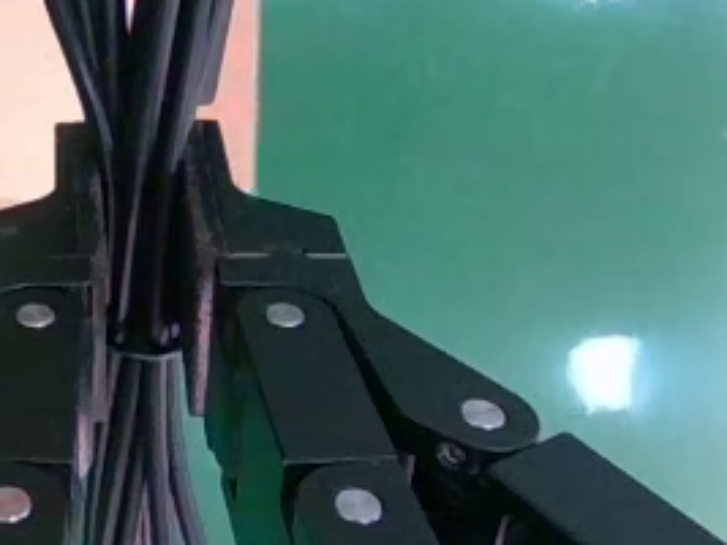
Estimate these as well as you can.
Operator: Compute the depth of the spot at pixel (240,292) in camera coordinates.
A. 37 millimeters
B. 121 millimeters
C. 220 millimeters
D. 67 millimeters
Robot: B
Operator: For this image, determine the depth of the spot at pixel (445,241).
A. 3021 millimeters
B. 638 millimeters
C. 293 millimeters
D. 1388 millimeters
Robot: B
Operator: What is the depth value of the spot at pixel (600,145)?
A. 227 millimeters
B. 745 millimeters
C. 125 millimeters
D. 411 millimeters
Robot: B
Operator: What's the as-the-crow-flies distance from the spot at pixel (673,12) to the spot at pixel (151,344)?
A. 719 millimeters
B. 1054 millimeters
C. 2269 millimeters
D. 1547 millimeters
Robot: A
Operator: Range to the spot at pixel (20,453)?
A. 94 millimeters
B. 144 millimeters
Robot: A
